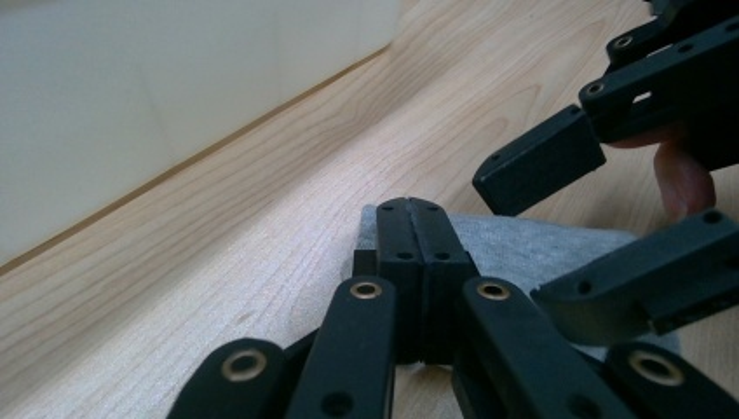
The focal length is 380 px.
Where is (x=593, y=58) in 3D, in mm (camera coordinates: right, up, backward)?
(157, 106, -264)

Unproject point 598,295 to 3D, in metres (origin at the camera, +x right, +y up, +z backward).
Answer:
(0.043, -0.016, -0.070)

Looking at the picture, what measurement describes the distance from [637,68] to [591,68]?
169 millimetres

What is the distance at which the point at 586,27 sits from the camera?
0.298 meters

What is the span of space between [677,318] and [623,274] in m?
0.012

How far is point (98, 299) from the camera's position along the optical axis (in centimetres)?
11.6

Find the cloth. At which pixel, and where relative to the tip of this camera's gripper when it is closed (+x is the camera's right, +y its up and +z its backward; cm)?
(530, 250), offset (3.0, -0.2, 2.1)

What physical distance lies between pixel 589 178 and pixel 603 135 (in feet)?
0.218

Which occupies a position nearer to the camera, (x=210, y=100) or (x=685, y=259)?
(x=685, y=259)

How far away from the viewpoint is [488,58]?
0.245 metres

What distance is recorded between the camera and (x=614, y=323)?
2.86 inches

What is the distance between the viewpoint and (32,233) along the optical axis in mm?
117

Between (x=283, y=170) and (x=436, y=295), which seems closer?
(x=436, y=295)

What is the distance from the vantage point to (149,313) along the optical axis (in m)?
0.115

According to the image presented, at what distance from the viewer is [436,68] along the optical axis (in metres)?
0.229

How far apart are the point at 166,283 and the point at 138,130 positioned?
0.052m

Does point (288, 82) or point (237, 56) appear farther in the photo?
point (288, 82)

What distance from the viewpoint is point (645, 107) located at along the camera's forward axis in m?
0.113
